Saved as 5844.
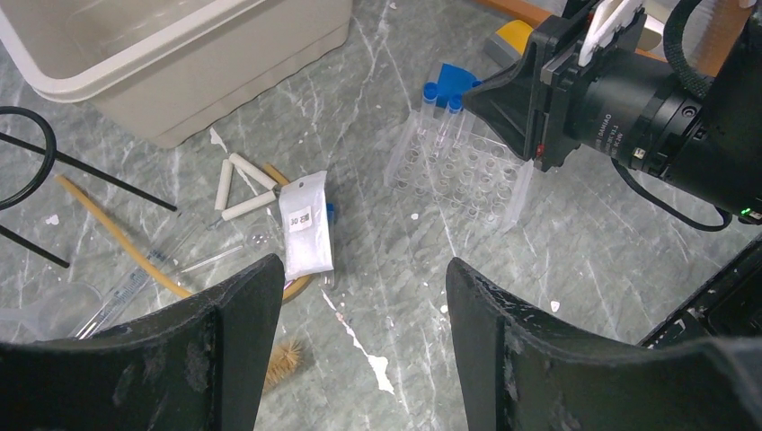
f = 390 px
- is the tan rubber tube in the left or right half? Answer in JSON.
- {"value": "left"}
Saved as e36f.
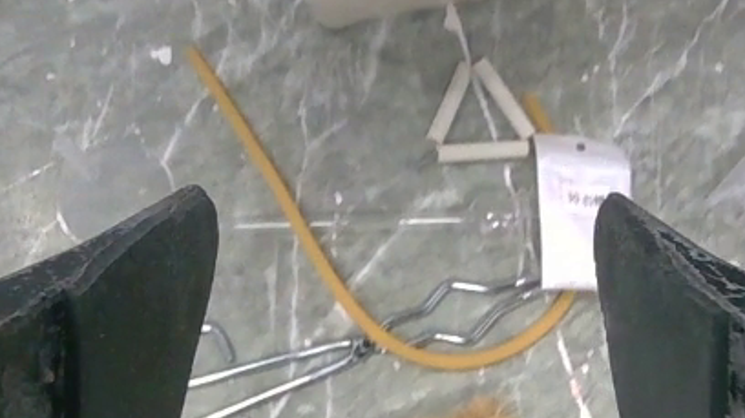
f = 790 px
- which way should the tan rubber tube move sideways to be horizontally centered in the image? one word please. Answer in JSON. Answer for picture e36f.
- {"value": "left"}
